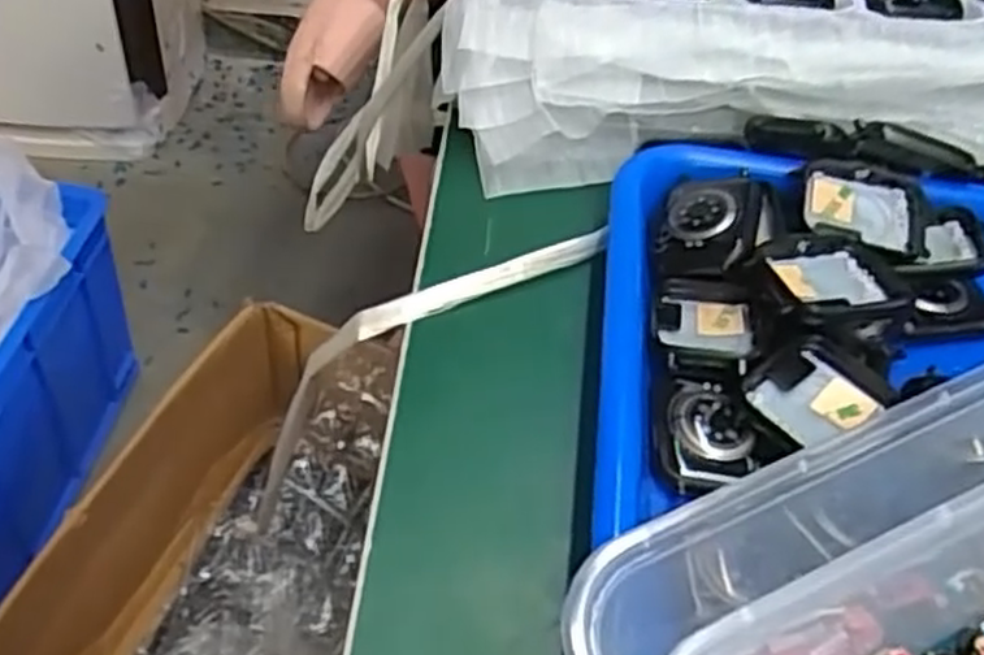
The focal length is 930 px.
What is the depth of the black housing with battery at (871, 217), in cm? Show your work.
Edges: (803, 186), (925, 227)
Actual span ≈ 4.7 cm
Apparent span = √((925 - 803)² + (227 - 186)²) = 129 px
Distance from the camera = focal length · actual span / apparent span = 930 · 4.7 / 129 = 33.9 cm
